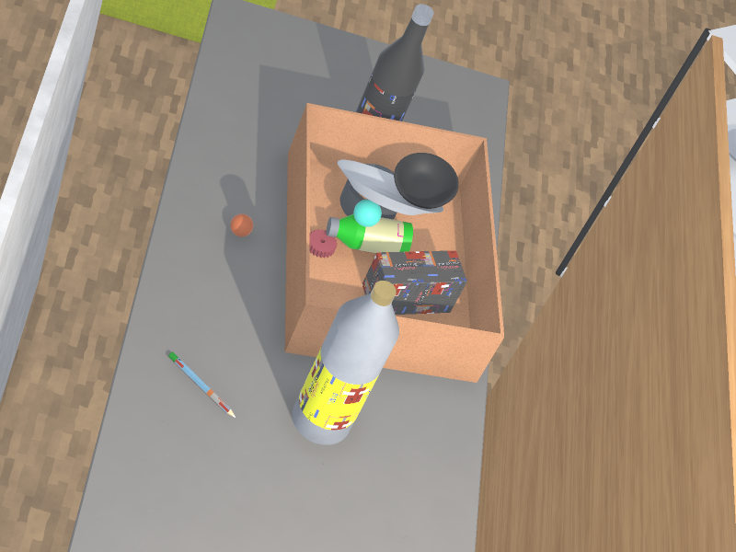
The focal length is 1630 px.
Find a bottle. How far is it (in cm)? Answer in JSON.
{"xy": [372, 235], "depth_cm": 252.5}
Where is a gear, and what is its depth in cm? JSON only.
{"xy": [322, 244], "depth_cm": 253.1}
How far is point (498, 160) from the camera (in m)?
2.786
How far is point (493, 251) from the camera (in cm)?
248.3
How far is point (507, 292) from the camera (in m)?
3.887
